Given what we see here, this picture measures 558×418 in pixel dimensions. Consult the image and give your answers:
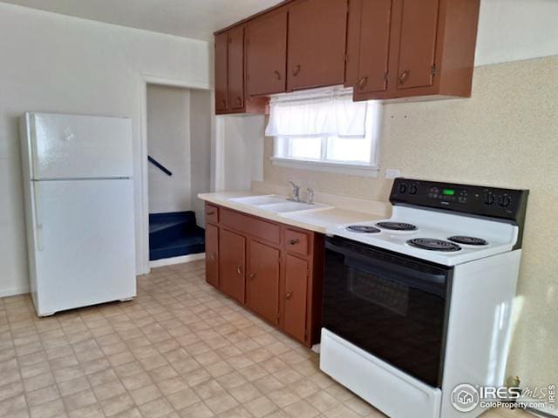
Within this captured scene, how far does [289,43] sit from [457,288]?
6.81 feet

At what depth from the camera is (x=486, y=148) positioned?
7.11ft

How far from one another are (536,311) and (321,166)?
1771mm

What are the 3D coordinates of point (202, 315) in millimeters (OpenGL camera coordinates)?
(-609, -852, -3201)

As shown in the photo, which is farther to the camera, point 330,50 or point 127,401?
point 330,50

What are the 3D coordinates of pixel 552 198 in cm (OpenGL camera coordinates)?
(132, 5, -194)

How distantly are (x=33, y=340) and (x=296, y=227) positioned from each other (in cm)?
195

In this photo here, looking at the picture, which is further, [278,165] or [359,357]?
[278,165]

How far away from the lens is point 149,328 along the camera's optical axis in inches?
117

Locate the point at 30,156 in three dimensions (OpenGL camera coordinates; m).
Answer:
(-1.77, 0.38, -2.86)

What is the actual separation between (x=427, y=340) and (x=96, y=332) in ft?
7.51

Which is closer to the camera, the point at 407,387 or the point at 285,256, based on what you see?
the point at 407,387

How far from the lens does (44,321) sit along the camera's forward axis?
3025 millimetres

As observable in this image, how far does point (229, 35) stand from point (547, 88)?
2558 millimetres

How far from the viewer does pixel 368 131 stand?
2.87m

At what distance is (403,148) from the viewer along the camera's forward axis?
8.59 feet

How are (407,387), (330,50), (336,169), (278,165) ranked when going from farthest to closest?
(278,165), (336,169), (330,50), (407,387)

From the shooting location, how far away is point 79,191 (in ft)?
9.98

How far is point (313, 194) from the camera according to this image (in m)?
3.31

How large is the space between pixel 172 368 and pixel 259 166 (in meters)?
2.12

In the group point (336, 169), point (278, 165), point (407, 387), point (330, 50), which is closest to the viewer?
point (407, 387)

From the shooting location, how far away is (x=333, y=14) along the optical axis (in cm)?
254

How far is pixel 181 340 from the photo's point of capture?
2783 mm
